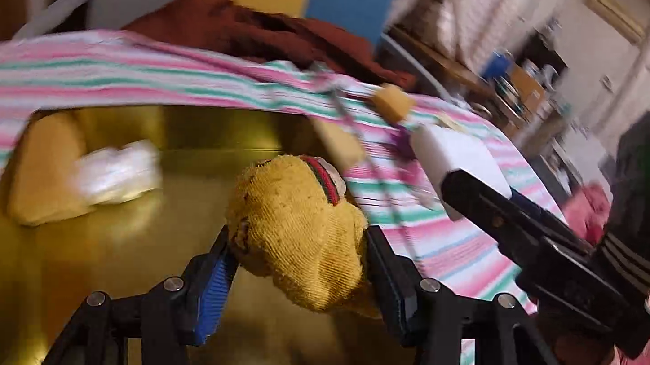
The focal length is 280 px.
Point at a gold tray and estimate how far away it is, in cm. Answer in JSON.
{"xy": [278, 362], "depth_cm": 14.5}
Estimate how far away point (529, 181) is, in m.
0.574
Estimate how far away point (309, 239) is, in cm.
9.0
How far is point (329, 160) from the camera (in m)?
0.246
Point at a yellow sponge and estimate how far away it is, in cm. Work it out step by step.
Pixel: (392, 103)
Endpoints: (378, 89), (406, 117)
Apparent size = √((406 - 378)² + (117 - 89)²) = 40 px
Actual size ≈ 6.5 cm
Distance = focal length × actual size / apparent size = 280 × 6.5 / 40 = 45.5 cm
